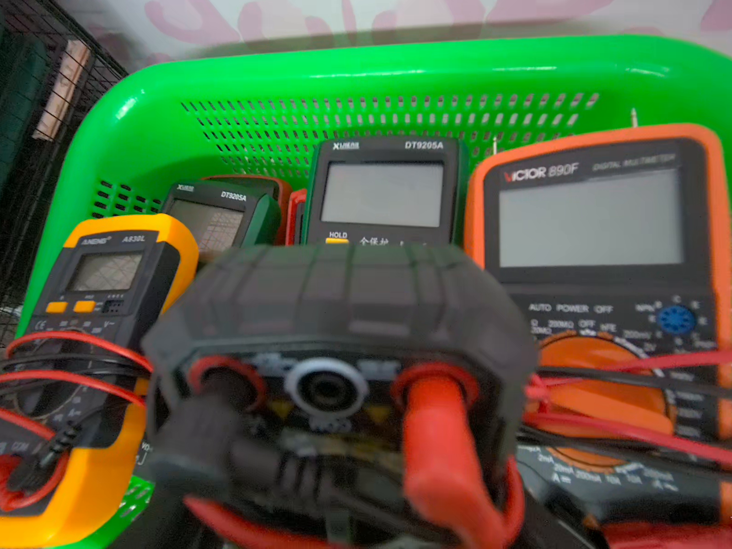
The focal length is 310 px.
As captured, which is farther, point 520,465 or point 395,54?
point 395,54

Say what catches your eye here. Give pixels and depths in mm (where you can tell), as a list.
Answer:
- orange meter (596, 239): 122 mm
- black multimeter (335, 309)

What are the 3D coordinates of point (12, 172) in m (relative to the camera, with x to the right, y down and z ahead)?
(-0.255, -0.068, 0.201)

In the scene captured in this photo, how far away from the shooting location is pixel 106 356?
0.125 meters

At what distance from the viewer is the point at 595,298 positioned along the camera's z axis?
0.119 metres

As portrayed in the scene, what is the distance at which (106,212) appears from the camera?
198 millimetres

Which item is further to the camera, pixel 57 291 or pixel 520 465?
pixel 57 291

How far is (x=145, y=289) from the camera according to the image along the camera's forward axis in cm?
14.2

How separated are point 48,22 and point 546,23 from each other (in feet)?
1.102

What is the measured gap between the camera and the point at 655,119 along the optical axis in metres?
0.157

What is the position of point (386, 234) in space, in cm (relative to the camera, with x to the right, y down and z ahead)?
(1.0, -1.9, 15.7)

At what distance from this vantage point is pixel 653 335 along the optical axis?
11.2cm

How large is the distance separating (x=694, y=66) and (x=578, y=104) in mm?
40

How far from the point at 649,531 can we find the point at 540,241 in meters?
0.094

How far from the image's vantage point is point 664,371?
107 millimetres

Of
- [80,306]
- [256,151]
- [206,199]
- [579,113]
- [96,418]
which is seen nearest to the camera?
[96,418]

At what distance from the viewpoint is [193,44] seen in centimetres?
24.7

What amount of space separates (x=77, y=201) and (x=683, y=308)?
0.304 metres
